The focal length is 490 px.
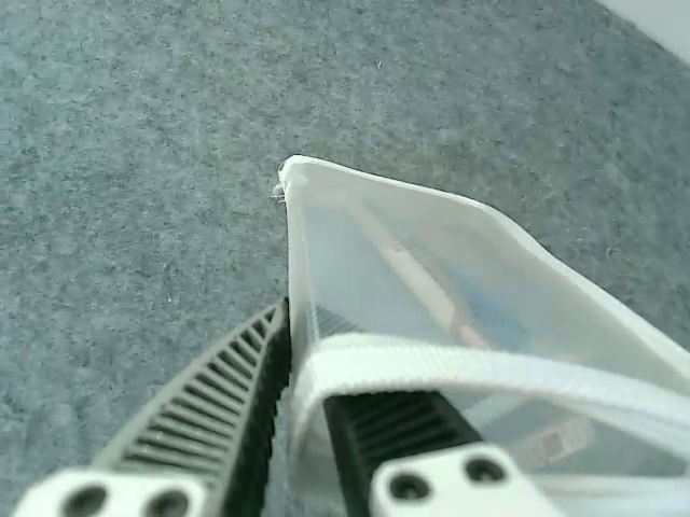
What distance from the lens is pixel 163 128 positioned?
30.6 cm

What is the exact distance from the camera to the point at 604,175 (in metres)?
0.362

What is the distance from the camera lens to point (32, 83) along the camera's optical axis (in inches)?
11.84

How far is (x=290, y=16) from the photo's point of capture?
1.153 feet

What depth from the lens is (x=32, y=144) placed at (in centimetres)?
28.8

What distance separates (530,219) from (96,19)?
32.2 cm

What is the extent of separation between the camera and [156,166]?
0.972 feet

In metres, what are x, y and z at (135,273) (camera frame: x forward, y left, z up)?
(0.273, 0.117, -0.006)

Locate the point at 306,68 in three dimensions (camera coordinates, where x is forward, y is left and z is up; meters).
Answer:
(0.340, 0.026, 0.135)

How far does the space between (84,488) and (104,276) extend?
0.720 feet

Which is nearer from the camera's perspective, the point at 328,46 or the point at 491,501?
the point at 491,501

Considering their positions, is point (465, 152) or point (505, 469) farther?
point (465, 152)

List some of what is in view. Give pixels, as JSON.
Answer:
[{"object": "pouch", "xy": [431, 280]}]

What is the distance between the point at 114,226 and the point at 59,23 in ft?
0.498

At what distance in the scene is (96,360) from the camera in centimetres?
25.7

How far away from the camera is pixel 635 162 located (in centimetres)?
37.1

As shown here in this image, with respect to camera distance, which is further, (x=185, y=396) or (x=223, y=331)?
(x=223, y=331)
